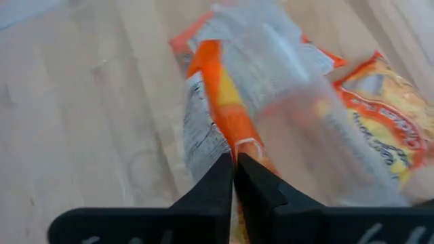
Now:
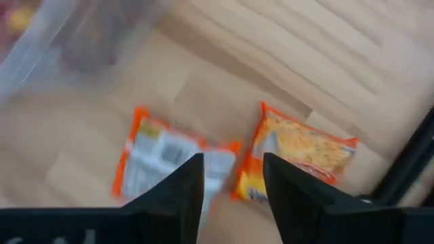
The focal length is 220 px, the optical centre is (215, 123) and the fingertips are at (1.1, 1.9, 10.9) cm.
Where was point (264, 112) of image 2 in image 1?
[374, 57]
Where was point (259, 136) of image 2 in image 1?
[358, 74]
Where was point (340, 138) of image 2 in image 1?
out of view
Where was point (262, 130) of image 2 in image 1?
[364, 69]
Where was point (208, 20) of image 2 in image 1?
out of view
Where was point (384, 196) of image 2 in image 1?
out of view
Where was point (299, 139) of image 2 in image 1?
[409, 93]
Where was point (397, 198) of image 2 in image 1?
out of view
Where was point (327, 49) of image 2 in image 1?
out of view
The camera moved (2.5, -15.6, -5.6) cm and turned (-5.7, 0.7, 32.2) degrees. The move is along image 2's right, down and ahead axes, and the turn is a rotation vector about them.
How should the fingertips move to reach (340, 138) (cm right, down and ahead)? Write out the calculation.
In image 1: out of view, so can't triangulate
Estimated depth: about 26.4 cm
Right of the camera = (x - centre x) * depth / focal length = (340 - 215) * 26.4 / 220 = 15.0 cm
Down from the camera = (y - centre y) * depth / focal length = (138 - 123) * 26.4 / 220 = 1.8 cm
From the fingertips = (right, down, depth) - fingertips = (15.0, 1.8, 26.4) - (1.1, 1.9, 10.9) = (13.9, -0.1, 15.5) cm
Between the fingers? no
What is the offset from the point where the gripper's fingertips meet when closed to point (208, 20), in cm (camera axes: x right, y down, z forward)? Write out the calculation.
In image 1: out of view, so can't triangulate
Estimated depth: about 28.3 cm
Right of the camera = (x - centre x) * depth / focal length = (208 - 215) * 28.3 / 220 = -0.9 cm
Down from the camera = (y - centre y) * depth / focal length = (20 - 123) * 28.3 / 220 = -13.2 cm
From the fingertips = (right, down, depth) - fingertips = (-0.9, -13.2, 28.3) - (1.1, 1.9, 10.9) = (-2.0, -15.1, 17.4) cm
Between the fingers? no
